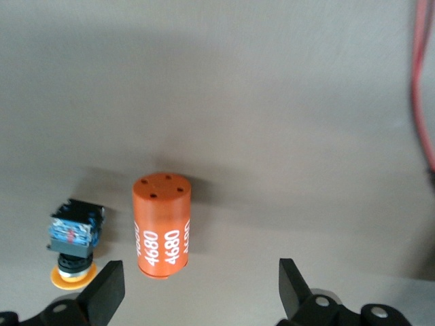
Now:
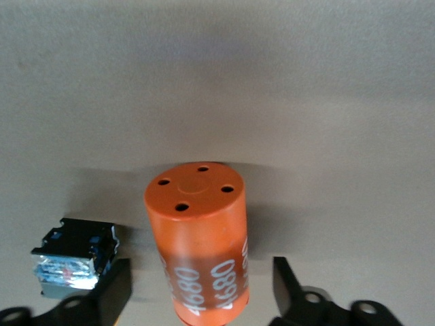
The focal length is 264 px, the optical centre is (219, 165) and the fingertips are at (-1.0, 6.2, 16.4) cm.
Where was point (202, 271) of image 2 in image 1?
[159, 234]
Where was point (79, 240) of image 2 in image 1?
[81, 213]
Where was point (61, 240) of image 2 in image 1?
[69, 211]
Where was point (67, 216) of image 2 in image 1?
[74, 197]
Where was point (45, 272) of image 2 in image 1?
[56, 230]
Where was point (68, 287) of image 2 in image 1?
[69, 244]
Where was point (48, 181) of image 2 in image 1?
[67, 172]
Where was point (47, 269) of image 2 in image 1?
[58, 228]
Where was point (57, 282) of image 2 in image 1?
[62, 239]
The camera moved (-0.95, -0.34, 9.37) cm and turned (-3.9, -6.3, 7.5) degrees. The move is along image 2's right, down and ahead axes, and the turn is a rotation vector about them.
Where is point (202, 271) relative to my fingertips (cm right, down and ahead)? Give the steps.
Match in image 1: (159, 234)
Lens distortion: small
Without the rotation = (159, 234) rotated by (3.9, 6.3, -7.5) degrees = (198, 219)
Shift in y = 219 - 271 = -52 px
Pixels from centre = 219 - 165 = 54 px
Depth = (focal length * move down - pixels from centre * move ahead) / shift = (264 * (-0.34) - 54 * 9.37) / (-52) = (-89.76 - 505.98) / (-52) = -595.74 / (-52) = 11.5 cm
Right of the camera = (x - centre x) * depth / focal length = (202 - 219) * 11.5 / 264 = -0.7 cm
Down from the camera = (y - centre y) * depth / focal length = (271 - 165) * 11.5 / 264 = 4.6 cm
From the fingertips = (right, down, depth) - fingertips = (-0.7, 4.6, 11.5) - (-1.0, 6.2, 16.4) = (0.3, -1.6, -4.9) cm
Between the fingers? no
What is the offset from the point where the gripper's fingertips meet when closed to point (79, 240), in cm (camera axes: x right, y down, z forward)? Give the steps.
Match in image 1: (81, 213)
Lens distortion: small
Without the rotation = (81, 213) rotated by (3.9, 6.3, -7.5) degrees = (123, 208)
Shift in x = 123 - 79 = 44 px
Pixels from centre = 123 - 219 = -96 px
Depth = (focal length * move right - pixels from centre * move ahead) / shift = (264 * (-0.95) - (-96) * 9.37) / 44 = (-250.8 - (-899.52)) / 44 = 648.72 / 44 = 14.7 cm
Right of the camera ~ -7.9 cm
Down from the camera ~ 4.2 cm
From the fingertips = (right, down, depth) - fingertips = (-7.9, 4.2, 14.7) - (-1.0, 6.2, 16.4) = (-6.9, -2.0, -1.7) cm
Between the fingers? no
